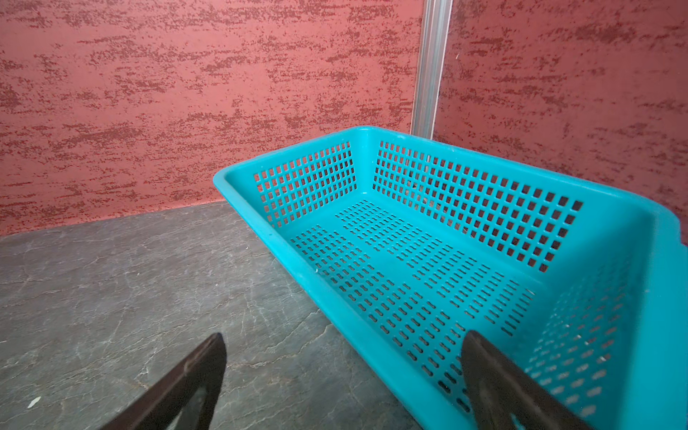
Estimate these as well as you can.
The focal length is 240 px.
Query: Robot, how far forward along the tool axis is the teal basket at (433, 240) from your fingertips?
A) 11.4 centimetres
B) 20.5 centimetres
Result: B
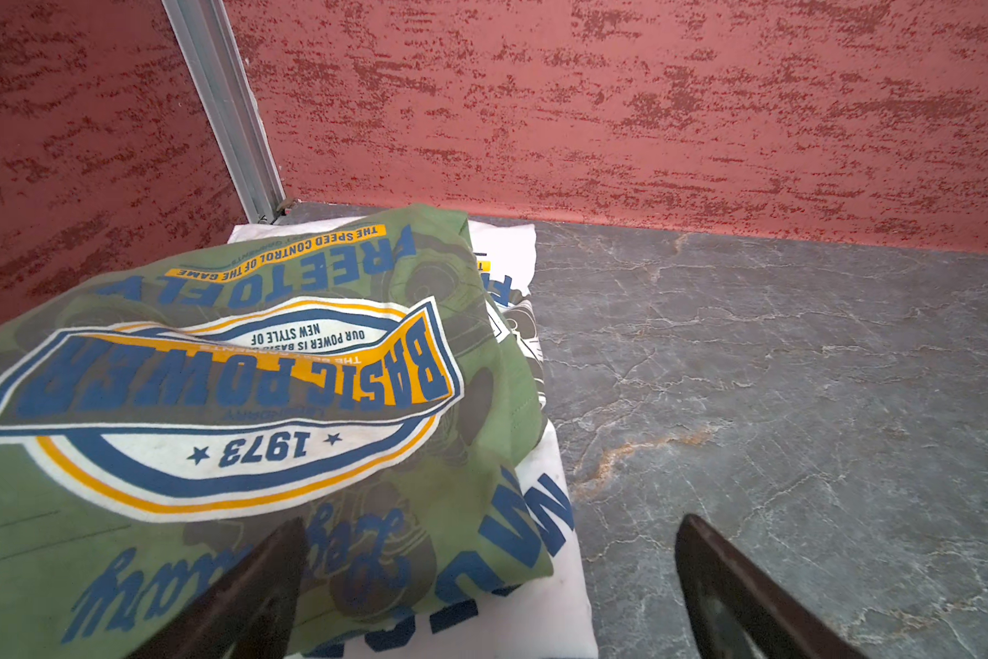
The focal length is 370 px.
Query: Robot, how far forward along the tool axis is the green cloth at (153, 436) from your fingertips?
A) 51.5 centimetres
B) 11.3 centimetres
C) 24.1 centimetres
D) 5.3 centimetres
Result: D
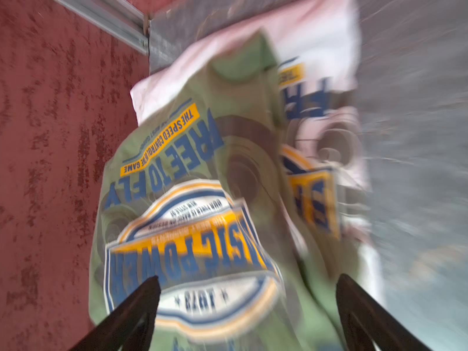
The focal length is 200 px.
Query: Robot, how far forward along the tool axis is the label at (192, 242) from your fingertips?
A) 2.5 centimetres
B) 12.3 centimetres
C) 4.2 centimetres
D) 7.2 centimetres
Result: D
